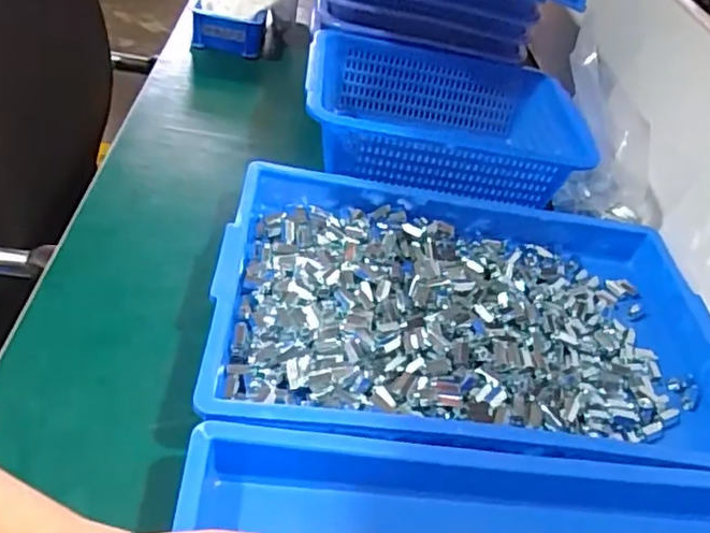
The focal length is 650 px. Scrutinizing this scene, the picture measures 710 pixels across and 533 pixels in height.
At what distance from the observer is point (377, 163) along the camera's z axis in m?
0.656

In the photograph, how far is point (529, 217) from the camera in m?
0.640

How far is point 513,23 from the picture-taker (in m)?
0.756

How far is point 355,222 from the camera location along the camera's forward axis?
1.959 ft

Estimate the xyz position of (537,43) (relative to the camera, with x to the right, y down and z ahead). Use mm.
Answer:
(310, -378, 1091)

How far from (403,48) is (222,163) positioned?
0.263 meters

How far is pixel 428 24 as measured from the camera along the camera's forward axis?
75.4cm

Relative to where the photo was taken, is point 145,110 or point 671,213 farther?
point 145,110

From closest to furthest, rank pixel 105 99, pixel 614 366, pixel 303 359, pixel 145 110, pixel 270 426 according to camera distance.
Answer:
pixel 270 426 → pixel 303 359 → pixel 614 366 → pixel 145 110 → pixel 105 99

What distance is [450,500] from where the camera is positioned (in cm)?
42.9

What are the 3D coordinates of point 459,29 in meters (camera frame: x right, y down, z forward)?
(0.122, -0.278, 0.756)

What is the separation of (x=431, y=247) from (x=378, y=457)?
240 millimetres

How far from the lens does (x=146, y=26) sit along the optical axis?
2590mm

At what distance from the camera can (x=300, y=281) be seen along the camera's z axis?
1.751 ft

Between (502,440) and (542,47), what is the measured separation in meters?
0.857

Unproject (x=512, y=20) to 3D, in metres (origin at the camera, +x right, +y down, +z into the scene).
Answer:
(0.184, -0.287, 0.752)

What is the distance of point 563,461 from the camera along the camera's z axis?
42.5cm

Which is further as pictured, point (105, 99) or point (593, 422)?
point (105, 99)

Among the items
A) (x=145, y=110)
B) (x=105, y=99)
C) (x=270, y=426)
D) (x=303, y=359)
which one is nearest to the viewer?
(x=270, y=426)

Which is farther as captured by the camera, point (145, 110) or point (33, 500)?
point (145, 110)

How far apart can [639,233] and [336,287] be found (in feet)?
1.080

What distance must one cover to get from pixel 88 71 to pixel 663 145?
87.7cm

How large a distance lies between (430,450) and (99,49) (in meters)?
0.929
